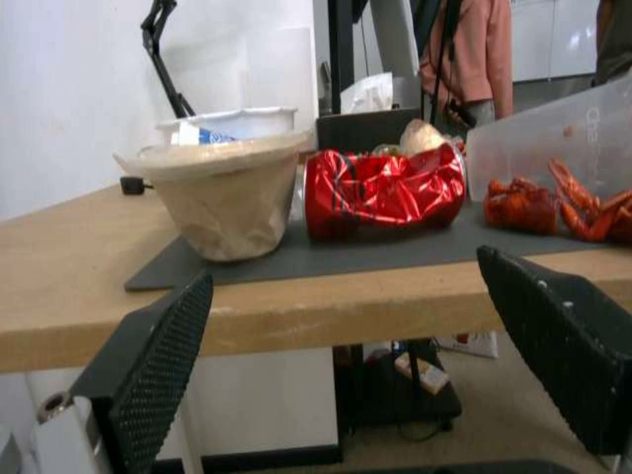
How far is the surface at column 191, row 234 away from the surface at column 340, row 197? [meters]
I'd say 0.109 meters.
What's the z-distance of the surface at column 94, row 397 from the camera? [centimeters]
About 6.6 centimeters.
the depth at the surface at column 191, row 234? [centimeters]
Depth: 22.3 centimeters.
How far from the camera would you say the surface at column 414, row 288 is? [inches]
It's 7.4 inches away.
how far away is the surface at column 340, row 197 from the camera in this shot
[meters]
That's 0.245 meters.
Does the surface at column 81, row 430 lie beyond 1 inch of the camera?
yes
